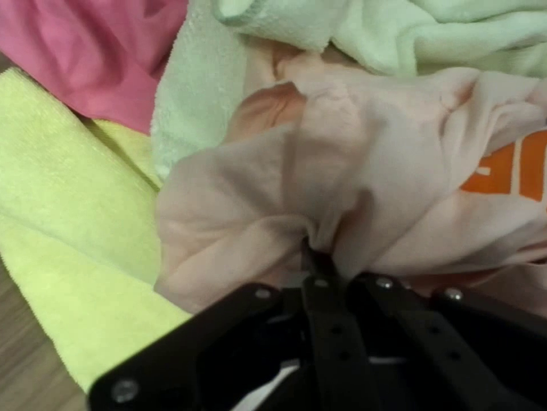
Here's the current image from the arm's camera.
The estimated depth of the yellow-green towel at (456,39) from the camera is 23 centimetres.
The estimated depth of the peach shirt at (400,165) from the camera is 13 centimetres.
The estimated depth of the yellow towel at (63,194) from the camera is 23 centimetres.
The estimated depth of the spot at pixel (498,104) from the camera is 14 centimetres.
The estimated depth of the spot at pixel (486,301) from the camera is 12 centimetres.
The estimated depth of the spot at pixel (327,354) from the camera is 9 centimetres.
